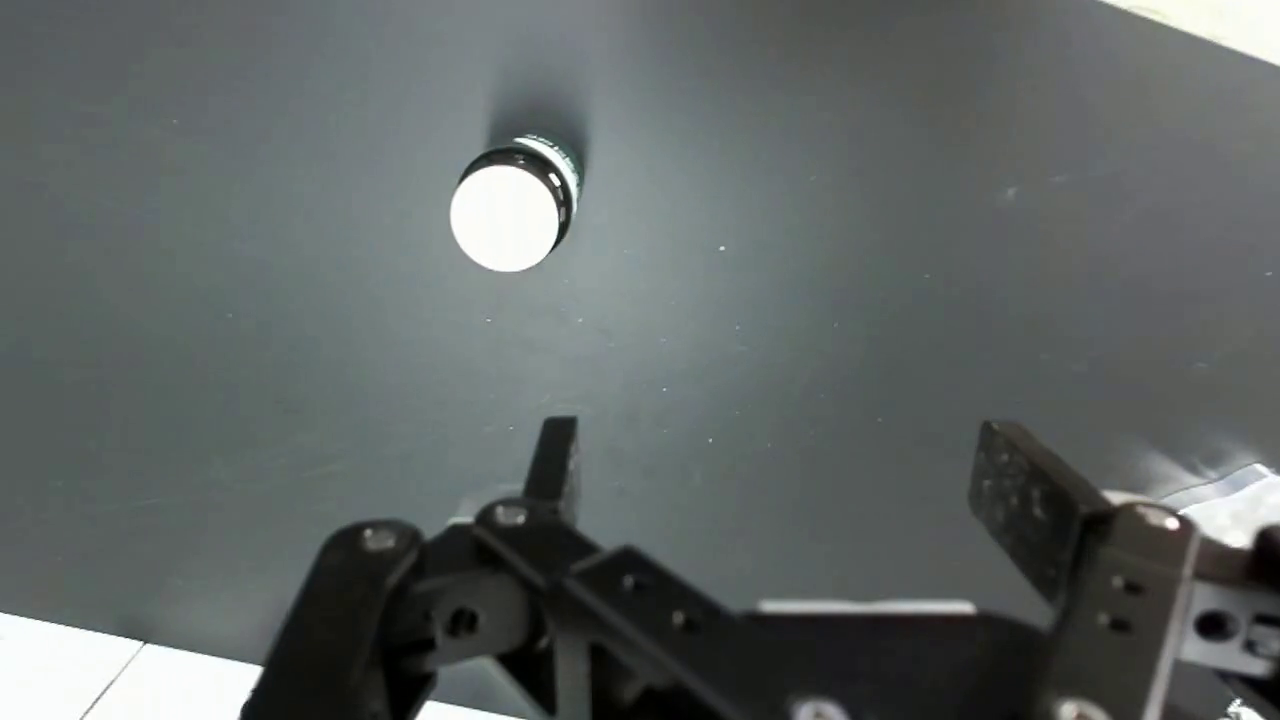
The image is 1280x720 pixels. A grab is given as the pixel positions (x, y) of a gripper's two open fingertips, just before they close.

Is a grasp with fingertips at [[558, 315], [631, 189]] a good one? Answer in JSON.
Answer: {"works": false, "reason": "misses"}

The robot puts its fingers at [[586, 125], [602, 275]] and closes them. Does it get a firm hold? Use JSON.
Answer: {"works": false, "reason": "misses"}

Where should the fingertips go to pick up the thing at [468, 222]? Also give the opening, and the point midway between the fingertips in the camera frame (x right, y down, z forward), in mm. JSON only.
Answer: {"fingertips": [[450, 156], [574, 243]], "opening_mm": 80, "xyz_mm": [-71, -89, 402]}

